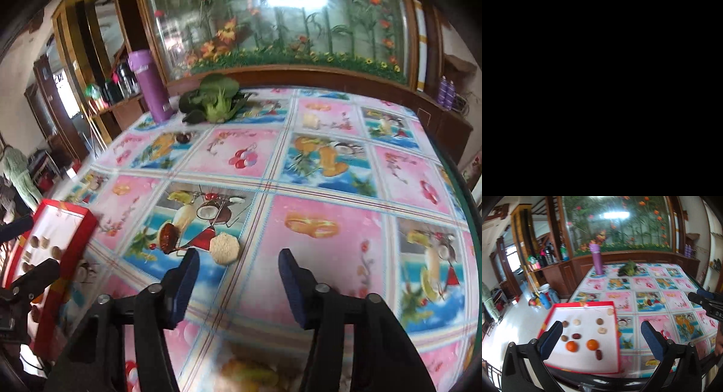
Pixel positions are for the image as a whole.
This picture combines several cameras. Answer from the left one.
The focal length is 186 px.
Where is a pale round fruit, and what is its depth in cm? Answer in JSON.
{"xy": [224, 249], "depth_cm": 15.5}
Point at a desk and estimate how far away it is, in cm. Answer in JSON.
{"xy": [331, 187], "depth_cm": 19.7}
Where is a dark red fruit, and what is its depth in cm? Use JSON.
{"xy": [168, 238], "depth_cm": 17.6}
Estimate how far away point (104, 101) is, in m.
1.204
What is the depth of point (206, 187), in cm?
22.9
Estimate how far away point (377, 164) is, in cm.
20.9
